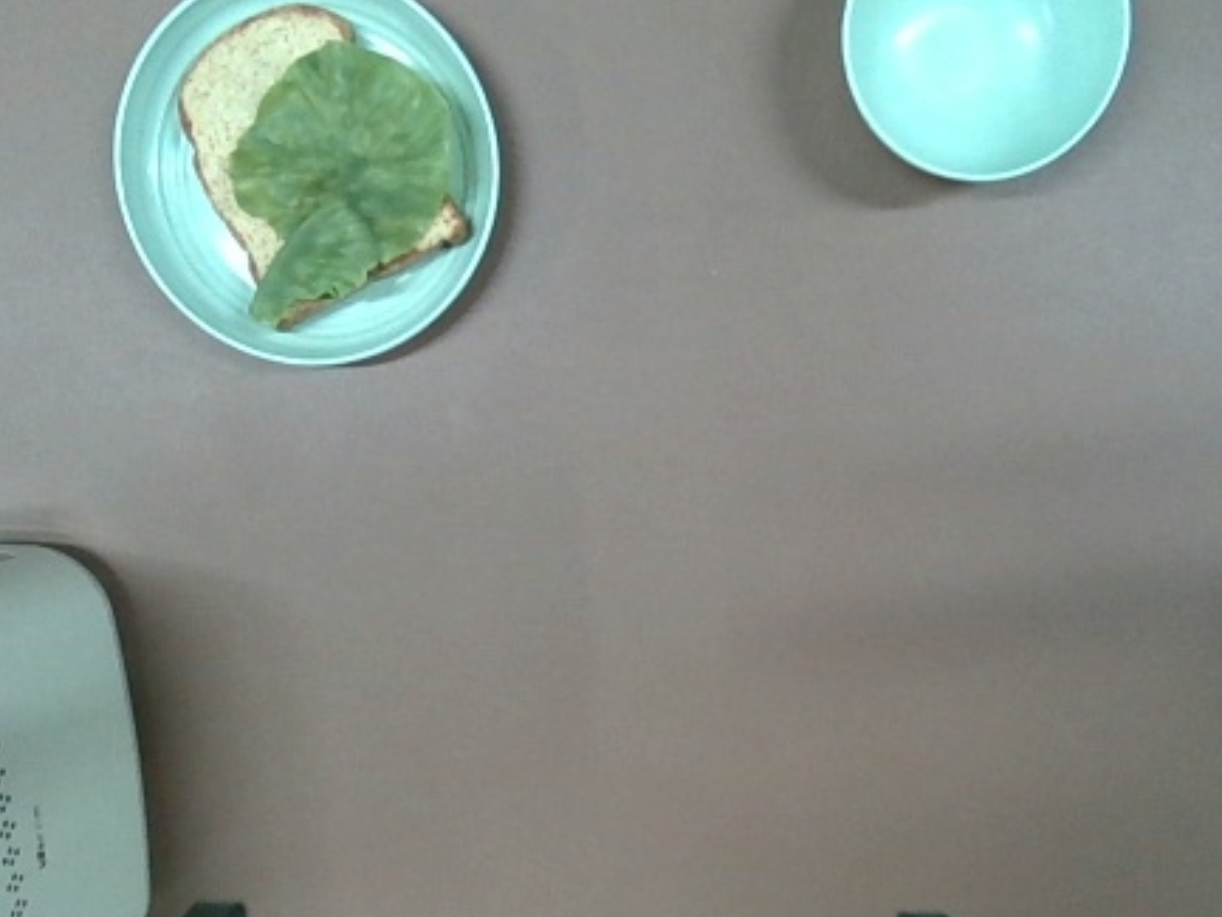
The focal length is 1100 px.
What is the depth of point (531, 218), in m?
0.584
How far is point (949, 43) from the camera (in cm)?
55.4
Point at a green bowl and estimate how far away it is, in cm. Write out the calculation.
Position in the image: (986, 4)
Edges: (845, 28), (1130, 28)
Size in pixels = 1130 - 845 = 285 px
Real size ≈ 13.4 cm
Depth = focal length · real size / size in pixels = 1100 · 13.4 / 285 = 51.7 cm
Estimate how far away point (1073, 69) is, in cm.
53.6
